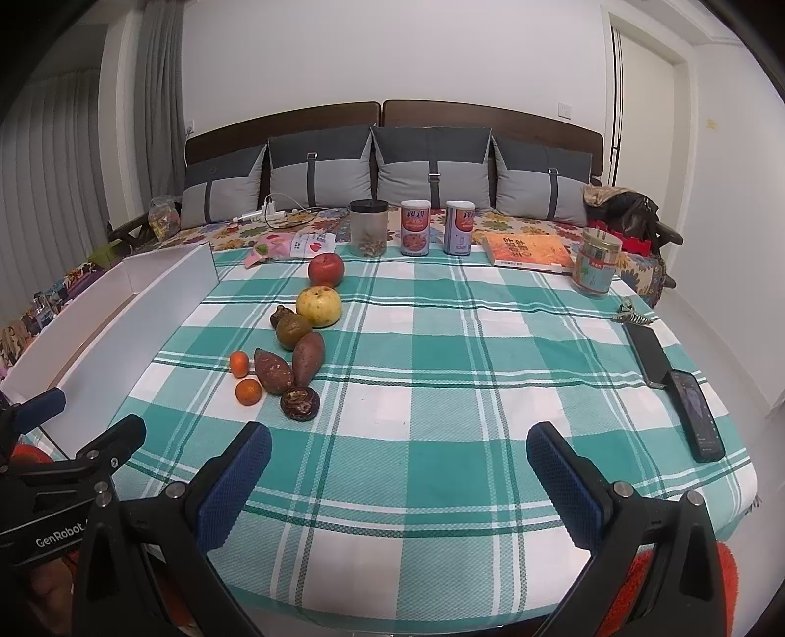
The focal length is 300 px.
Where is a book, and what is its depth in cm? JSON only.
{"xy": [543, 253], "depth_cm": 62.8}
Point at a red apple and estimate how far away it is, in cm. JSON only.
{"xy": [325, 268], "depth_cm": 50.9}
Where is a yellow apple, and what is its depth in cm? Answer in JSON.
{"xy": [320, 304], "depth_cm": 41.2}
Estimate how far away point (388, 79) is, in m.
1.18
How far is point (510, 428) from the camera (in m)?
0.29
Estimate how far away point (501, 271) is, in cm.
59.4
